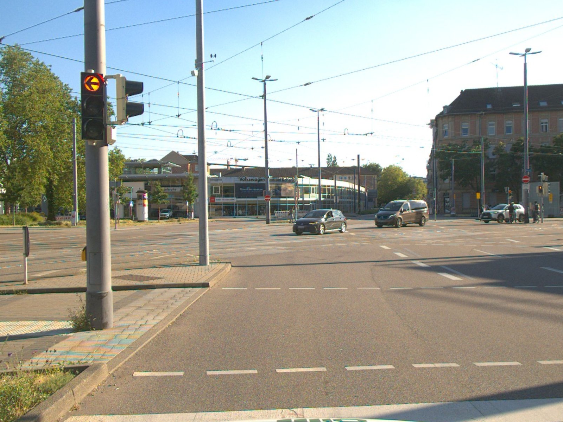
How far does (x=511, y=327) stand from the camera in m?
7.66

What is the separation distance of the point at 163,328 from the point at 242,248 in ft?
48.9

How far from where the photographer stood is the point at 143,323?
25.5 ft

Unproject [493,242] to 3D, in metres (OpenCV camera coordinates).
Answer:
(9.60, 1.34, 25.49)

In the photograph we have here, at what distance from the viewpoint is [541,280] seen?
1303cm

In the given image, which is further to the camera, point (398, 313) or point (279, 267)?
point (279, 267)

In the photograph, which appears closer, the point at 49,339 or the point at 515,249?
the point at 49,339

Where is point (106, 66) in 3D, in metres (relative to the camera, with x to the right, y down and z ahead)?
(-2.28, -1.79, 7.42)

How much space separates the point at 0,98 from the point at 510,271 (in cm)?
6178

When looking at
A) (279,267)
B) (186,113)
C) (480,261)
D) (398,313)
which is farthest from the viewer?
(186,113)

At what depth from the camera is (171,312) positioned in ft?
28.4

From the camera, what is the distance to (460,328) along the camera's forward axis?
772 centimetres

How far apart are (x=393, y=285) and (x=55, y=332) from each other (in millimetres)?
7005

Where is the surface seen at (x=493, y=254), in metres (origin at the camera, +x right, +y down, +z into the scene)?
(7.45, 1.45, 19.83)

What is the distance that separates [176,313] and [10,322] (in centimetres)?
233

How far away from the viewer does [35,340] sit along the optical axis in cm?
697

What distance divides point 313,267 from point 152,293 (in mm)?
6029

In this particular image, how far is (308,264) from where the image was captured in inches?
650

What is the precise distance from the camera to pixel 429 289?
37.9 ft

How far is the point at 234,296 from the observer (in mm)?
10365

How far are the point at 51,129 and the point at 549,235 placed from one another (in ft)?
187

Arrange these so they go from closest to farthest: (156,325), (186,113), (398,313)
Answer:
(156,325)
(398,313)
(186,113)

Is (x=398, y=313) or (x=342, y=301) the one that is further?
(x=342, y=301)
